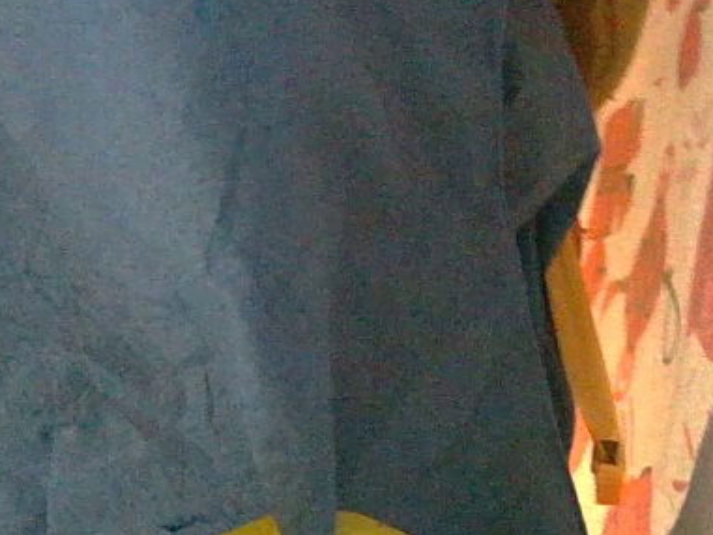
Operator: What distance separates the surface at 19,322 from the camera?
a: 13 centimetres
b: 6 centimetres
c: 28 centimetres
d: 62 centimetres
Robot: a
Operator: Which of these is closer to the viewer: the surface at 594,361 or the surface at 240,77?
a: the surface at 240,77
b: the surface at 594,361
Robot: a
Operator: Is the surface at 494,498 farther from the camera than the surface at 14,399, or is it the other way around?
a: the surface at 14,399
b: the surface at 494,498
Robot: a
Operator: What's the distance from my viewpoint to the surface at 530,468?
a: 29 centimetres
b: 18 centimetres
c: 11 centimetres
d: 6 centimetres
Robot: c
